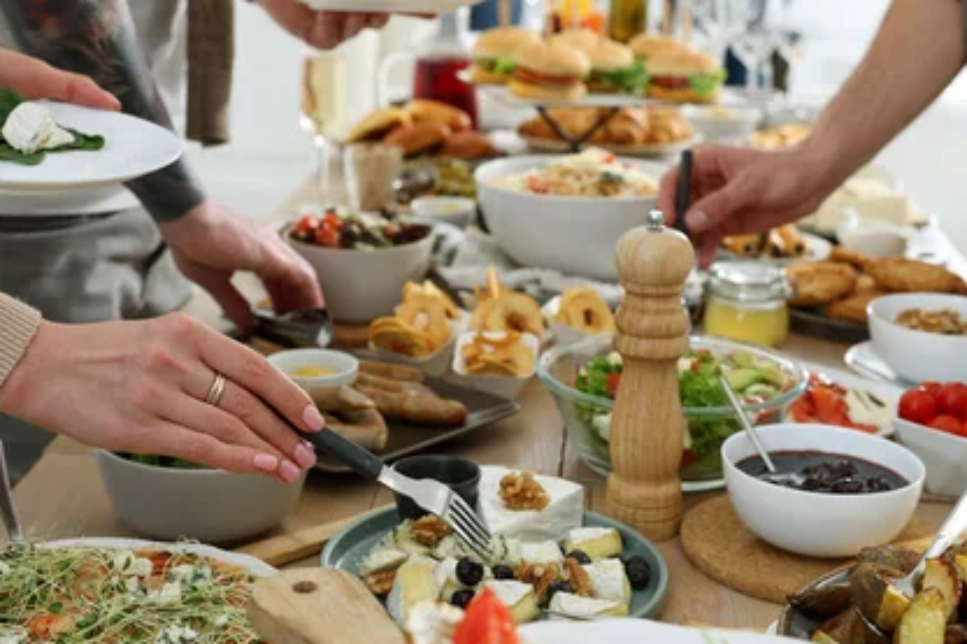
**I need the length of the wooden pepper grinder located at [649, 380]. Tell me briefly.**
About 0.7 feet, I think.

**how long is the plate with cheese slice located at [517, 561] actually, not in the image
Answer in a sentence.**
That's around 0.7 feet.

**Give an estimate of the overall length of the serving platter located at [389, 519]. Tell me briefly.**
Maybe 0.7 feet.

